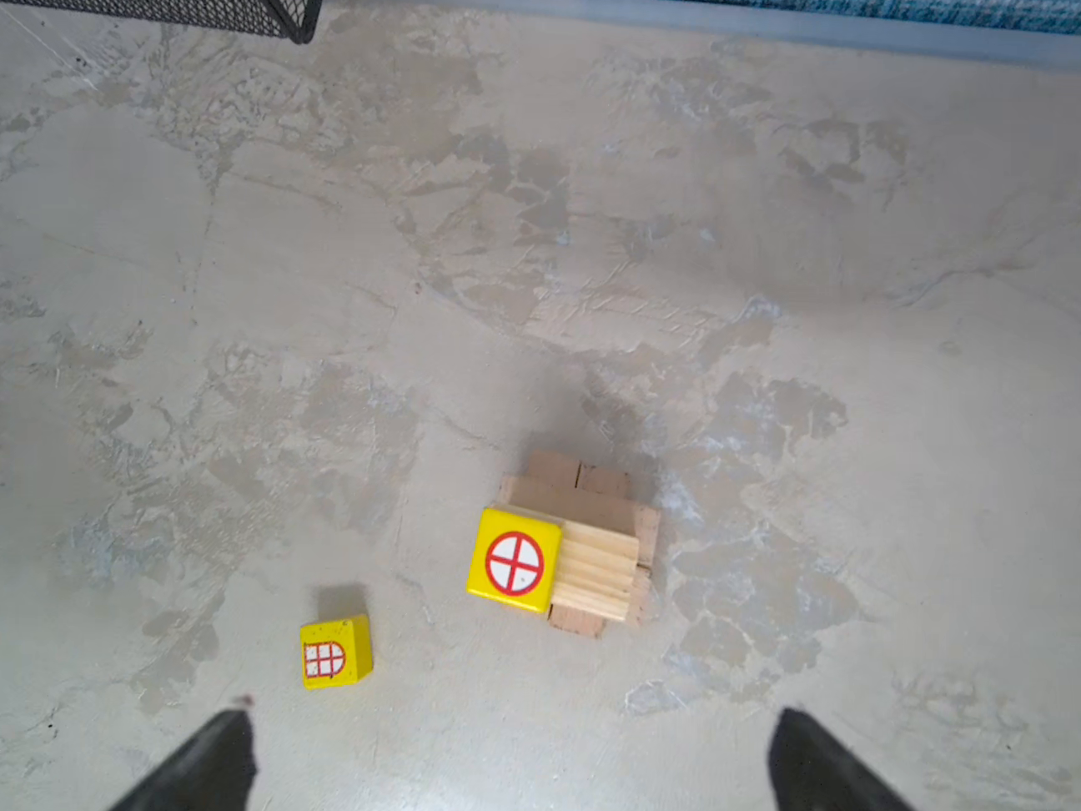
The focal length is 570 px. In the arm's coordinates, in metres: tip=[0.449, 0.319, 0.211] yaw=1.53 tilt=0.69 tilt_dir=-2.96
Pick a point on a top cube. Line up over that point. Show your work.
Top cube: pixel (515, 562)
Going straight down, the gripper lands at: (574, 622)
Gap right in the image ≈ -0.014 m
Gap up in the image ≈ 0.027 m
Image right, in the arm's axes = (cos(yaw), sin(yaw)) = (cos(1.53), sin(1.53)) = (0.041, 0.999)
Image up, in the arm's axes = (-sin(yaw), cos(yaw)) = (-0.999, 0.041)
Move = gap right · image right + gap up · image up = -0.014 · (0.041, 0.999) + 0.027 · (-0.999, 0.041) = (-0.028, -0.013) m
New position = tip + move = (0.449, 0.319) + (-0.028, -0.013) = (0.421, 0.306) m
Distance to move = √((-0.028)² + (-0.013)²) = 0.031 m
Already lined up (within 0.02 m)? 0.031 ≥ 0.02, so no
